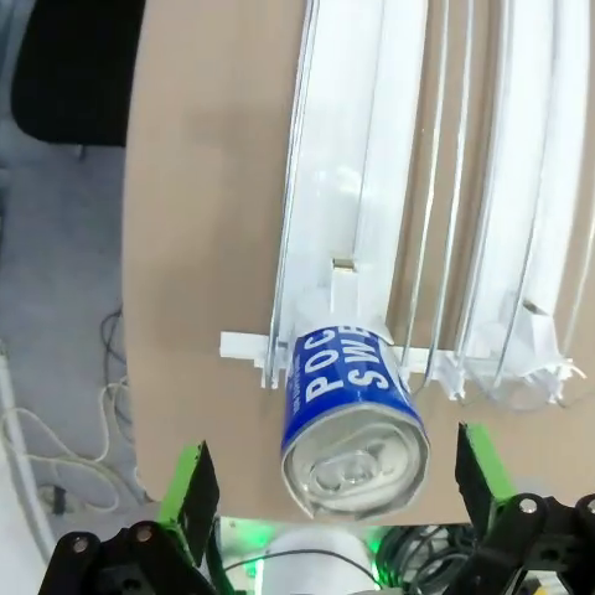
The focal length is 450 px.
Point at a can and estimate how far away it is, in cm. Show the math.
Location: (355, 439)
Edges: (285, 422), (422, 422)
Size in the image = 422 - 285 = 137 px
Physical size ≈ 4.7 cm
Distance from the camera = focal length × physical size / size in the image = 450 × 4.7 / 137 = 15.4 cm
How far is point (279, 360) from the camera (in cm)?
27.9
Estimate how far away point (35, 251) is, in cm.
114.1
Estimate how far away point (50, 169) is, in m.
1.079
